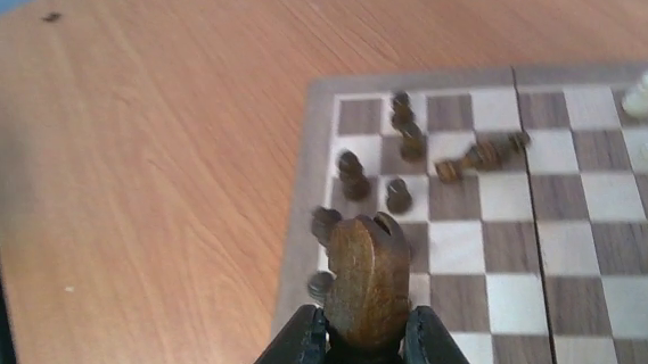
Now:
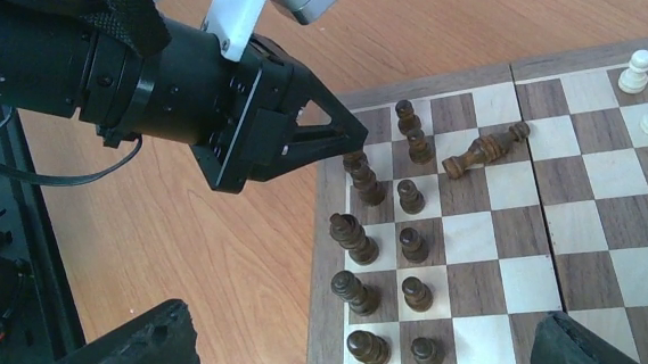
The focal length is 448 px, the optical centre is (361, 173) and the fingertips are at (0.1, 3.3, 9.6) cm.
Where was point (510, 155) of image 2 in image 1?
[507, 165]
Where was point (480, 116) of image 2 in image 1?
[477, 119]
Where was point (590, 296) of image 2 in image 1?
[578, 323]
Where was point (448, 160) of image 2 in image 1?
[442, 163]
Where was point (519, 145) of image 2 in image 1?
[517, 155]
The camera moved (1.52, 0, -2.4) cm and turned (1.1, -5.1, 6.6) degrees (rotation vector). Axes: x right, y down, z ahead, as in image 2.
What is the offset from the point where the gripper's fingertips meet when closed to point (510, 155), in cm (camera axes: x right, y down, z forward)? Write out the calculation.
Match in image 1: (507, 165)
Lens distortion: small
With the camera's turn undone = (507, 165) rotated by (-1.1, 5.1, -6.6) degrees = (551, 154)
Shift in x = 551 - 510 = 41 px
Pixels from centre = 551 - 361 = 190 px
Depth = (focal length * move right - pixels from centre * move ahead) / shift = (448 * 1.52 - 190 * (-2.4)) / 41 = (680.96 - (-456)) / 41 = 1136.96 / 41 = 27.7 cm
Right of the camera = (x - centre x) * depth / focal length = (510 - 361) * 27.7 / 448 = 9.2 cm
Down from the camera = (y - centre y) * depth / focal length = (155 - 173) * 27.7 / 448 = -1.1 cm
Offset = (right, down, depth) - fingertips = (9.2, -1.1, 27.7) - (0.1, 3.3, 9.6) = (9.1, -4.4, 18.1) cm
If I closed now, would that point be between the fingertips? no
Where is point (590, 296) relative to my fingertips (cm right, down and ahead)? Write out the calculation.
Match in image 1: (578, 323)
Lens distortion: small
With the camera's turn undone = (578, 323) rotated by (-1.1, 5.1, -6.6) degrees = (649, 311)
Shift in x = 649 - 590 = 59 px
Pixels from centre = 649 - 361 = 288 px
Depth = (focal length * move right - pixels from centre * move ahead) / shift = (448 * 1.52 - 288 * (-2.4)) / 59 = (680.96 - (-691.2)) / 59 = 1372.16 / 59 = 23.3 cm
Right of the camera ~ 12.1 cm
Down from the camera ~ 6.5 cm
Offset = (right, down, depth) - fingertips = (12.1, 6.5, 23.3) - (0.1, 3.3, 9.6) = (12.0, 3.2, 13.7) cm
If I closed now, would that point be between the fingertips? no
